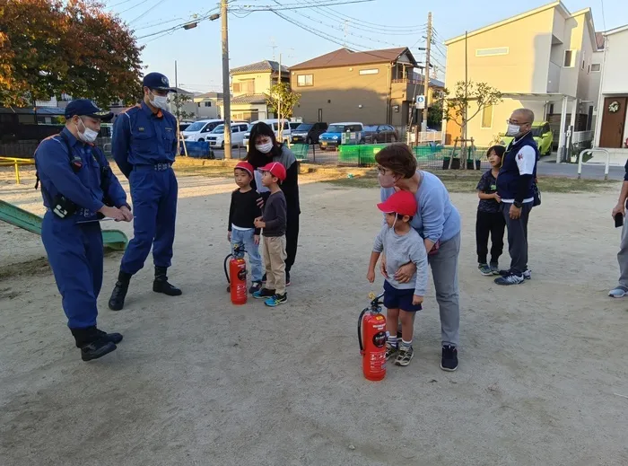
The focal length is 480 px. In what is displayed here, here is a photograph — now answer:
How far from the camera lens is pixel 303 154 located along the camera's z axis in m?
20.1

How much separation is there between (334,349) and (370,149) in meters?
14.8

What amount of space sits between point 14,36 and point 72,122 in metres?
17.8

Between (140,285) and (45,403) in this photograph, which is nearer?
(45,403)

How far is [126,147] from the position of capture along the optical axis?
171 inches

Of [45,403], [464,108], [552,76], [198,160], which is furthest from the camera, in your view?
[552,76]

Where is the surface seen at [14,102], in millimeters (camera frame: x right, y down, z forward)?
(-11389, -4952, 18281)

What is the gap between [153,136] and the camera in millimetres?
4348

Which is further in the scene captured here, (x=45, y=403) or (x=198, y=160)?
(x=198, y=160)

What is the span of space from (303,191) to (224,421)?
32.5 feet

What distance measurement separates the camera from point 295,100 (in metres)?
20.6

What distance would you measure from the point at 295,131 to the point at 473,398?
30.5 m

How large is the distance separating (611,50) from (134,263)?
23.2 m

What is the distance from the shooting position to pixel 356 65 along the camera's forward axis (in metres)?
41.0

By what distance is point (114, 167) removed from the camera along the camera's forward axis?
18.9 metres

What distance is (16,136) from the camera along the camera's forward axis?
23781 millimetres

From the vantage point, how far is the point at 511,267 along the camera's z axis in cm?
511

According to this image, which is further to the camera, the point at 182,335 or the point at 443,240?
the point at 182,335

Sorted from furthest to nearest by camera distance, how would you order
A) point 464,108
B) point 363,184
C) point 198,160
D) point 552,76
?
point 552,76
point 198,160
point 464,108
point 363,184

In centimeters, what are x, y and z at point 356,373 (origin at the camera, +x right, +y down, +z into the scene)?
(29, 95, 324)

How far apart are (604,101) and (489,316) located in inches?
864

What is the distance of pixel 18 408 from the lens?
2.87 meters

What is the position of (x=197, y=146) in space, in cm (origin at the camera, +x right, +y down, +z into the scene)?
(-546, -405, 2256)
